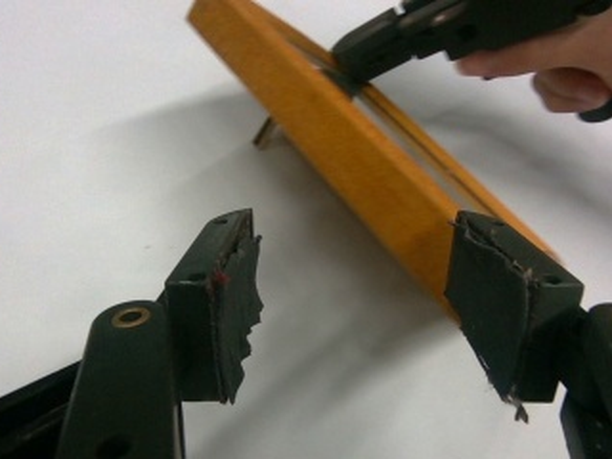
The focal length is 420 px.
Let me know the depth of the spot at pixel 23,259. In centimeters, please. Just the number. 17.6
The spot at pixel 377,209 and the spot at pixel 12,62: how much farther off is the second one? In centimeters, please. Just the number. 12.3
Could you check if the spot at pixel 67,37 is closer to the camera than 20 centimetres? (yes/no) No.
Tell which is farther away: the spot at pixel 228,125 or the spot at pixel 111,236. spot at pixel 228,125
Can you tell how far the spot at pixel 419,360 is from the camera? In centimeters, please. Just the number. 17.6
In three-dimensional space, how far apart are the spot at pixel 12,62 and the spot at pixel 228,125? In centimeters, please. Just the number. 13.1
